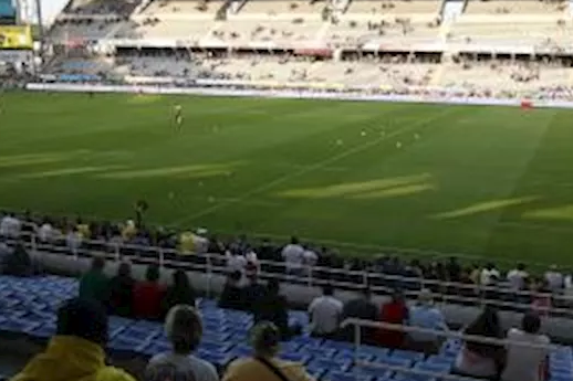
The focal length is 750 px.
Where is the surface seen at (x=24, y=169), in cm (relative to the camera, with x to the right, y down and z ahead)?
(-1019, -81, 3139)

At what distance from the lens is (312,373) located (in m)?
7.39

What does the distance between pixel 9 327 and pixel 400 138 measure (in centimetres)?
3394

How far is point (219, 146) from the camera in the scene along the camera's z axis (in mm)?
37796

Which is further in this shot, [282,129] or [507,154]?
[282,129]

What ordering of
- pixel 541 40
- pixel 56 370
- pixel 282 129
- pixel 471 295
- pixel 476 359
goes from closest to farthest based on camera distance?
pixel 56 370 < pixel 476 359 < pixel 471 295 < pixel 282 129 < pixel 541 40

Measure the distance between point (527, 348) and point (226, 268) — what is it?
8.35 metres

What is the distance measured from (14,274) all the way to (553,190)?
1979 cm

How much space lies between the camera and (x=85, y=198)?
26.0m

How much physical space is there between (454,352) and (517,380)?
2472 millimetres

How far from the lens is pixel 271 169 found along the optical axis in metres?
31.4

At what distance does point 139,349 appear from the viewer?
826 cm

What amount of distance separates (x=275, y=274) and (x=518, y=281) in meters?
4.67

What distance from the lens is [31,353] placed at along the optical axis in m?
8.60

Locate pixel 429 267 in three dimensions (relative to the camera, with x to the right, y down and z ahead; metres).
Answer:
(3.00, 1.61, 15.37)

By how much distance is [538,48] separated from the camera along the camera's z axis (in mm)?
73920

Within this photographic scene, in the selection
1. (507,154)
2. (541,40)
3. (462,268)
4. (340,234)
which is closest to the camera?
(462,268)

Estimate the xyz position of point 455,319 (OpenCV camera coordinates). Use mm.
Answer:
(2787, 2127, 12081)

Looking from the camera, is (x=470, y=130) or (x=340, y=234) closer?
(x=340, y=234)

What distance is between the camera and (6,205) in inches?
981

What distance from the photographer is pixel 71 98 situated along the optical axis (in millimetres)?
66096

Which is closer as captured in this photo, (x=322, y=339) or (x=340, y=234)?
(x=322, y=339)

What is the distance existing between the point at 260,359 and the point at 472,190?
945 inches
